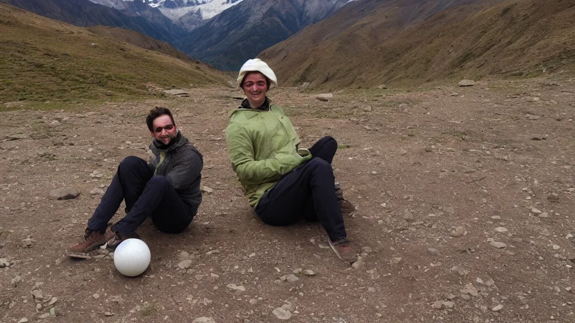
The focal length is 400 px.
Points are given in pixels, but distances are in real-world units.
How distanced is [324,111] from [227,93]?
8.62 metres

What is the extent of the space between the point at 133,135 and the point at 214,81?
119ft

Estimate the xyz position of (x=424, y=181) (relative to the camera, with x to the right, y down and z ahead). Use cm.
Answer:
(237, 35, 691)

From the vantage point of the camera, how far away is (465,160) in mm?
7957

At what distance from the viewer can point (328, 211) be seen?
4395 millimetres

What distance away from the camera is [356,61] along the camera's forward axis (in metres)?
61.8

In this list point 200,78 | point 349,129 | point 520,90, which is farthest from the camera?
point 200,78

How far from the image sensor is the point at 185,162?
4500 millimetres

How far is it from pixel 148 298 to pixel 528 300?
3.59 metres

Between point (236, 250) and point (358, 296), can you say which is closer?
point (358, 296)

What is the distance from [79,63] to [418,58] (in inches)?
1348

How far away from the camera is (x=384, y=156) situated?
838 cm

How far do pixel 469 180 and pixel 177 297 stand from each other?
17.3ft

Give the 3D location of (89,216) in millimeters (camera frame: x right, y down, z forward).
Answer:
(-2723, 759, 5484)

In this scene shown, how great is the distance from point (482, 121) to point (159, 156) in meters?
9.24

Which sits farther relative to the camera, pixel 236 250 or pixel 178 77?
pixel 178 77

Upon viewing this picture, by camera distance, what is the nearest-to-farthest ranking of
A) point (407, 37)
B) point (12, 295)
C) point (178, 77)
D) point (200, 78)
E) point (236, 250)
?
point (12, 295) → point (236, 250) → point (178, 77) → point (200, 78) → point (407, 37)

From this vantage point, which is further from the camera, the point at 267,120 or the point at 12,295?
the point at 267,120

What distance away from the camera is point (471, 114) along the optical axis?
11656mm

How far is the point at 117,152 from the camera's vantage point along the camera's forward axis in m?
8.77

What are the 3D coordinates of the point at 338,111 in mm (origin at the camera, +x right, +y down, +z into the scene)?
(1720, -1664, 13383)

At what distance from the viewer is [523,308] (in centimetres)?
368

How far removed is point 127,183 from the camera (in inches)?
174
